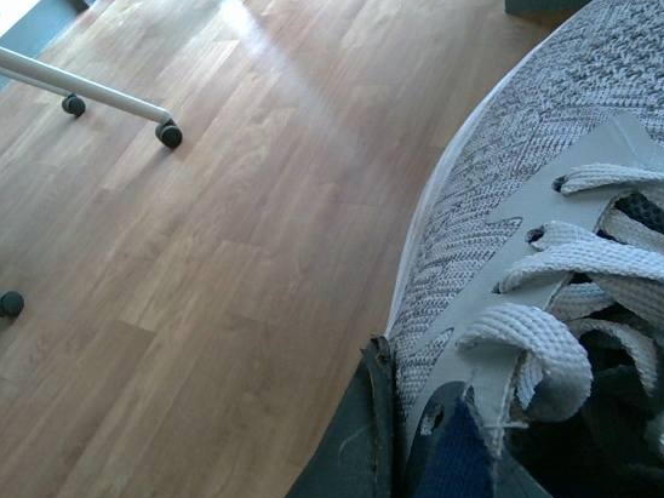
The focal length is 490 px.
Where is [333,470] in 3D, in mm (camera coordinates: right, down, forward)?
(0, 30, 64)

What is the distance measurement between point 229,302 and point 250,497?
0.997ft

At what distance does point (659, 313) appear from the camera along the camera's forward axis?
3.03 inches

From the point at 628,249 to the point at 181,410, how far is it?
0.73 meters

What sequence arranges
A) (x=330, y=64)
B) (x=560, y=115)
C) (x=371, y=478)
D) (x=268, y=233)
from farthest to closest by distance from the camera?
(x=330, y=64)
(x=268, y=233)
(x=560, y=115)
(x=371, y=478)

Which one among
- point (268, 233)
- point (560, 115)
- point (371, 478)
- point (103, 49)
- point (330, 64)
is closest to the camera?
point (371, 478)

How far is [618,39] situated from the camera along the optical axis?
0.12 m

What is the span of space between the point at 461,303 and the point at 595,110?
5.9 cm

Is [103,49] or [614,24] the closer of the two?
[614,24]

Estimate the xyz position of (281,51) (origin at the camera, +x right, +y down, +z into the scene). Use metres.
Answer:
(-0.129, -0.508, 1.244)

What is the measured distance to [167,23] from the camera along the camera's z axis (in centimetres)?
165.3

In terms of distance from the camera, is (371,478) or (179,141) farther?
(179,141)

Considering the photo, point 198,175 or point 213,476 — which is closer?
point 213,476

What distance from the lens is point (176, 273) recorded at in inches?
35.02

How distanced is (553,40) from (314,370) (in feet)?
1.90

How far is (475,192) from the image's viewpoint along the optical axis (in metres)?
0.12

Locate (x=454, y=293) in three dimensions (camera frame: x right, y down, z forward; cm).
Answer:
(2.4, 0.9, 9.3)

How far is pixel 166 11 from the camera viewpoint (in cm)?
172.8

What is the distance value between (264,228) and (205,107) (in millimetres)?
512

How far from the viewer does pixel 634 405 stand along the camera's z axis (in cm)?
9.0

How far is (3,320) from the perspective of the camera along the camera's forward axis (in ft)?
3.33

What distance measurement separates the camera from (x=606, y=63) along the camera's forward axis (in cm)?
11.7

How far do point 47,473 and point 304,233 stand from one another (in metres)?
0.54
